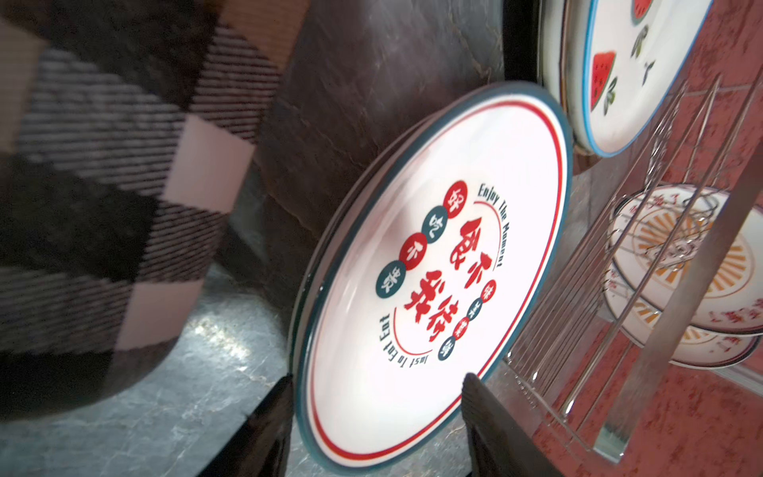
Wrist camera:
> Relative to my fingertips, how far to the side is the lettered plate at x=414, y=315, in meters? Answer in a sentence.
The lateral offset of the lettered plate at x=414, y=315 from the gripper fingertips is 0.022 m to the right.
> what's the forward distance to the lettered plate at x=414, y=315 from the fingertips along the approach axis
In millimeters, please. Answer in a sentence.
The along-axis distance from the fingertips to the lettered plate at x=414, y=315 works out to 54 mm.
